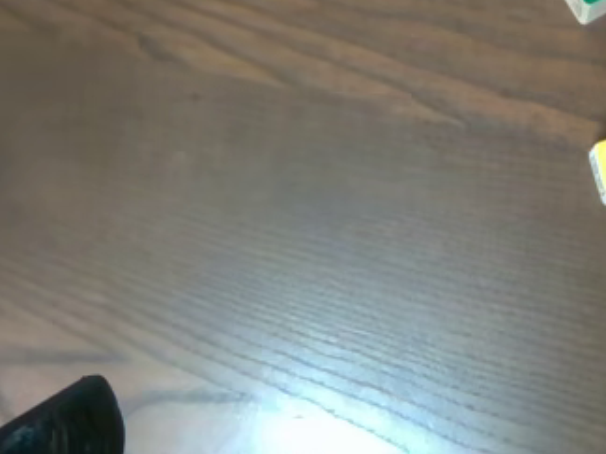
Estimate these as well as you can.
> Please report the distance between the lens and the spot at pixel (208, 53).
374 millimeters
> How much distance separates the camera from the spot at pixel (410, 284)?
332 millimeters
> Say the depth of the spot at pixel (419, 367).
330 millimeters
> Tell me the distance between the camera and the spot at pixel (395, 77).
333 millimeters
